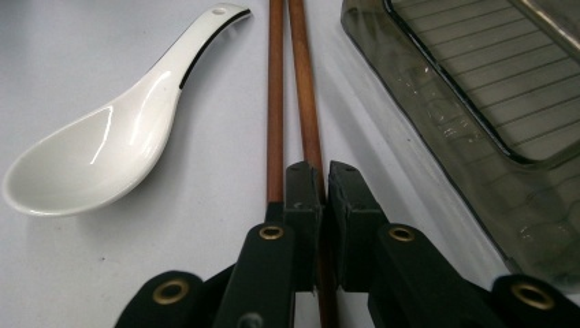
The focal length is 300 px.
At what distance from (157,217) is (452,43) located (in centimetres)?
16.0

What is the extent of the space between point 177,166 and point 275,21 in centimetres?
9.2

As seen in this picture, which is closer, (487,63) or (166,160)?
(166,160)

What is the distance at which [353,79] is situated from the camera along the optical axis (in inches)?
5.53

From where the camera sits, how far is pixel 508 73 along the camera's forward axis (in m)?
0.14

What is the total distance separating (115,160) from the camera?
0.11m

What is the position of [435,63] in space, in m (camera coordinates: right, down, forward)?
(0.051, -0.035, 0.102)

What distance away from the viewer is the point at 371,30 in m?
0.13

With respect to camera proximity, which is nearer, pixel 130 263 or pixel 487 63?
pixel 130 263

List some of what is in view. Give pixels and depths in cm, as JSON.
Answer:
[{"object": "brown chopsticks", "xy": [278, 82], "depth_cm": 13.8}]

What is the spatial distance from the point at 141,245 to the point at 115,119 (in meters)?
0.05

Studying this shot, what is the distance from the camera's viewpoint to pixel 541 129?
4.96 inches

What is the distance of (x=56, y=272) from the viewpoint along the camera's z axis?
0.10 metres

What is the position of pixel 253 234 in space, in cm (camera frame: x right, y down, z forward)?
(-0.8, 1.6, 6.6)

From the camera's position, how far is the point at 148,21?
16.2 cm

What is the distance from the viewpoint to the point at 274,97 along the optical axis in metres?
0.13

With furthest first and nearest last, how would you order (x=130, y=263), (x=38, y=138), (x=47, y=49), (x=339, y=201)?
(x=47, y=49)
(x=38, y=138)
(x=130, y=263)
(x=339, y=201)

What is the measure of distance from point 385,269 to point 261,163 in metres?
0.07
